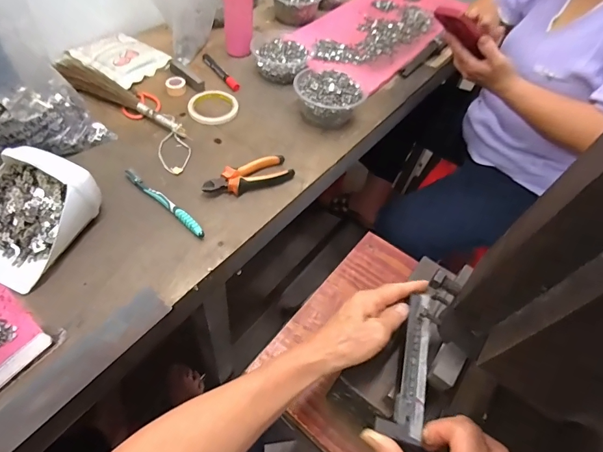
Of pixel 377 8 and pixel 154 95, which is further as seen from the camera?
pixel 377 8

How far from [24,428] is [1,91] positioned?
498mm

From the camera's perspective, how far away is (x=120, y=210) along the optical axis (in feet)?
1.773

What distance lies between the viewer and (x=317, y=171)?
640 millimetres

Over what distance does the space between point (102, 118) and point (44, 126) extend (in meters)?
0.132

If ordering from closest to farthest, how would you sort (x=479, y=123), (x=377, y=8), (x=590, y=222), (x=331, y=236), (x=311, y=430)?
1. (x=590, y=222)
2. (x=311, y=430)
3. (x=479, y=123)
4. (x=377, y=8)
5. (x=331, y=236)

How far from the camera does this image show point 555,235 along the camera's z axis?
231mm

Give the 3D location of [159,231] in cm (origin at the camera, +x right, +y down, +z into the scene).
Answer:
(-21.2, 0.8, 53.2)

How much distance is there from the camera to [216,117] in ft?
2.279

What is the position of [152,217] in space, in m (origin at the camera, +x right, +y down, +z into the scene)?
(-0.228, -0.013, 0.542)

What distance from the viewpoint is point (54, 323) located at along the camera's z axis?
43.0 centimetres

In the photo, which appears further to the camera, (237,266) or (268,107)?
(268,107)

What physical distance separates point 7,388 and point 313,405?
350 millimetres

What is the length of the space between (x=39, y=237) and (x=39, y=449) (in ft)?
0.853

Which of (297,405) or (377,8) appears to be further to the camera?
(377,8)

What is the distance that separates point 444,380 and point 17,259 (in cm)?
53.2

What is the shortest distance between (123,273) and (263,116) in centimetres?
40.0

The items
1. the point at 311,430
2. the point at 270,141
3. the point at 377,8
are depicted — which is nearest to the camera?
the point at 311,430

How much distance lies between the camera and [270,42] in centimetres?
80.4

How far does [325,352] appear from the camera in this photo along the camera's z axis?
353mm

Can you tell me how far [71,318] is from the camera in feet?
1.436

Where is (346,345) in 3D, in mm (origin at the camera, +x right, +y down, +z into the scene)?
(41, 111, 351)

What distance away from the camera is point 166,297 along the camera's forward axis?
1.542 ft
